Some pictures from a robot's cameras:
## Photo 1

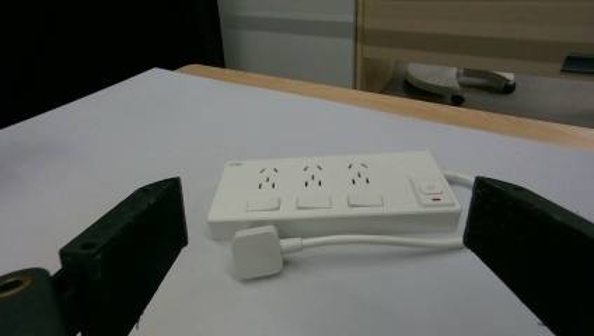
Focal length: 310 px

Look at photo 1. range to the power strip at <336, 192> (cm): 27.2
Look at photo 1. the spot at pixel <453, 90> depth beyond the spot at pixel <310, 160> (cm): 136.1
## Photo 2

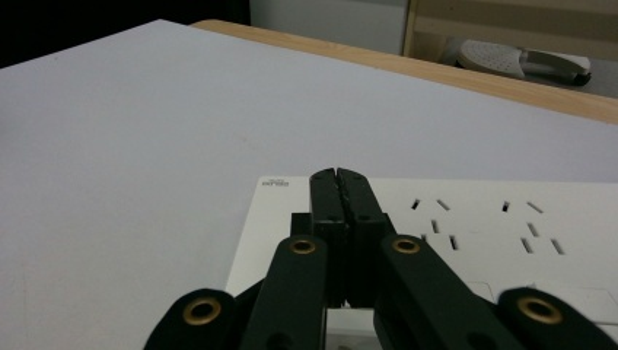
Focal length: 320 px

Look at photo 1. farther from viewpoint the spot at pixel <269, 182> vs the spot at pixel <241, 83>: spot at pixel <241, 83>
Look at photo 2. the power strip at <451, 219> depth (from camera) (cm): 15.2
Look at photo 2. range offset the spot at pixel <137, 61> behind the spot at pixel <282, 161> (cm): 16.5
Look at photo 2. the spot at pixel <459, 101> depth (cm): 28.1
